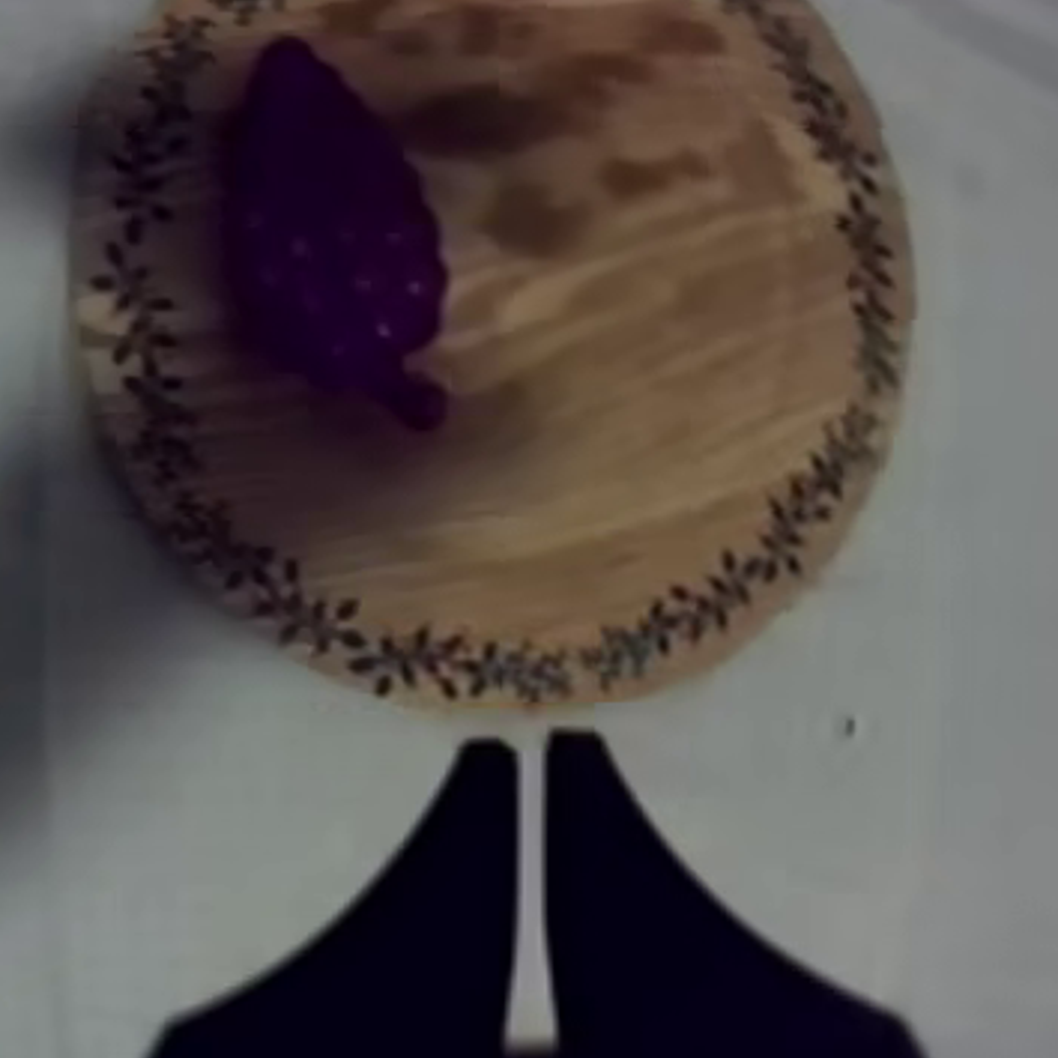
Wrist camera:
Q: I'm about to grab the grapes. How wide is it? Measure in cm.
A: 6.5
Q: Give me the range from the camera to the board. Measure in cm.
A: 40.5
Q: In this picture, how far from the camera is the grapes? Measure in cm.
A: 31.7
